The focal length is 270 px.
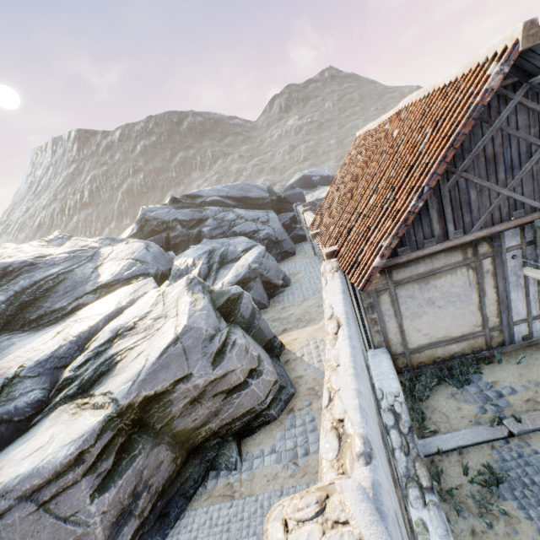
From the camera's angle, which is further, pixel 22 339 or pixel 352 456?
pixel 22 339

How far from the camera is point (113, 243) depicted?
54.3 feet

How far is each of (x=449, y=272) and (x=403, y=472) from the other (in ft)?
12.6

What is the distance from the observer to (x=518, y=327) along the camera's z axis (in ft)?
19.8

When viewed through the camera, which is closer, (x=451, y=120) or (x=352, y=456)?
(x=352, y=456)

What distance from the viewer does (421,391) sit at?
19.0 ft

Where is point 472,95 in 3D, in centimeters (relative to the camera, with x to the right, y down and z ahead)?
(320, -276, 427)

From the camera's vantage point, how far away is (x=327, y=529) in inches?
61.9

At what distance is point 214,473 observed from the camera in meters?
5.83

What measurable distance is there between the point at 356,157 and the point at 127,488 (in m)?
10.8

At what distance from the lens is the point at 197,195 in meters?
24.1

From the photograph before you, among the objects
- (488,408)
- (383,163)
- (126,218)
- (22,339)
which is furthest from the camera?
(126,218)

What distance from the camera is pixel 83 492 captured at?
4.40 m

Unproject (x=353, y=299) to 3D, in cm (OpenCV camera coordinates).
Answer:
(204, 71, 655)

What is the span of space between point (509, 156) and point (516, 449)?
4948mm

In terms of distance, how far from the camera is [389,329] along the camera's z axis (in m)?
6.10

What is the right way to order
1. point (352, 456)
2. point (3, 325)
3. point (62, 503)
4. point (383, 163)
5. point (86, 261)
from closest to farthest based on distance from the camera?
point (352, 456), point (62, 503), point (383, 163), point (3, 325), point (86, 261)

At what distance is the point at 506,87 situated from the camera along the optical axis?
14.7ft

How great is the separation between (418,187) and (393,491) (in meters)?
4.27

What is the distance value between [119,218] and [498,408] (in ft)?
290

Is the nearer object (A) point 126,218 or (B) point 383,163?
(B) point 383,163

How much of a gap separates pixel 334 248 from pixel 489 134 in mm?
3706

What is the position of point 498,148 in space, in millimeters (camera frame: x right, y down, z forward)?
(4009, -2127, 4742)
